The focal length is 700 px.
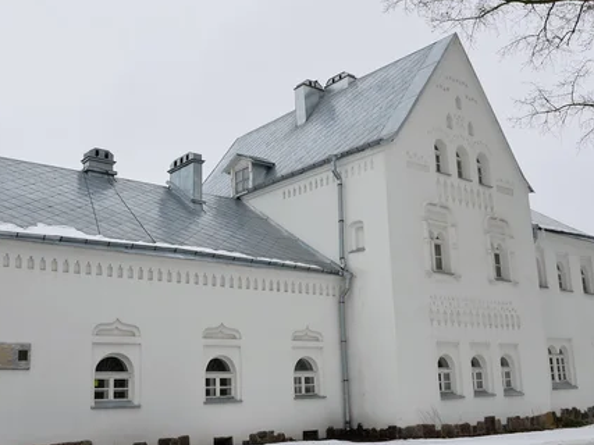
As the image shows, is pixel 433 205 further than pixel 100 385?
Yes

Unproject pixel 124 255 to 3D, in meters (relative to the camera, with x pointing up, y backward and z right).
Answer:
(-0.71, -14.95, -3.73)

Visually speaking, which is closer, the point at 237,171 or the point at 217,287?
the point at 217,287

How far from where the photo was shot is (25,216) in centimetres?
1470

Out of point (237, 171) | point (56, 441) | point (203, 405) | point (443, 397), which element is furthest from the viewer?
point (237, 171)

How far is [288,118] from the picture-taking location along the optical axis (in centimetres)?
2601

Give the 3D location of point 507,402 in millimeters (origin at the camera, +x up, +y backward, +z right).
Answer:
(-5165, -20232, 6010)

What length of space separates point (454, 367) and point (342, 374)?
3.26 metres

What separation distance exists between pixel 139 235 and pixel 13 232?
3.31 m

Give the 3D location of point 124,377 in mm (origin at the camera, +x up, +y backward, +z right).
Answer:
(-3279, -14554, -3647)

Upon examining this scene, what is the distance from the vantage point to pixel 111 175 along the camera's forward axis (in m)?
19.5

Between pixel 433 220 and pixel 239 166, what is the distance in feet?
23.5

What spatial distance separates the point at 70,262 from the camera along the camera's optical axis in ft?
46.4

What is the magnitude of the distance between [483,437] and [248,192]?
10348 millimetres

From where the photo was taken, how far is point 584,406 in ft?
79.3

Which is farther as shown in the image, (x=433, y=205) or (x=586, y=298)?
(x=586, y=298)

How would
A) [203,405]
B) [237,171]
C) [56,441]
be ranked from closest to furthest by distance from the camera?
[56,441], [203,405], [237,171]

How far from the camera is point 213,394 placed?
1604cm

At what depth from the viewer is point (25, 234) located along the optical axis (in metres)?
13.5

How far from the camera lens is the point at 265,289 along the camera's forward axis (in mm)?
17306

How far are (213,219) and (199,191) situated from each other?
4.41 ft

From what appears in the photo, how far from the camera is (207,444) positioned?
599 inches

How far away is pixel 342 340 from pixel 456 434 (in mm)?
3755
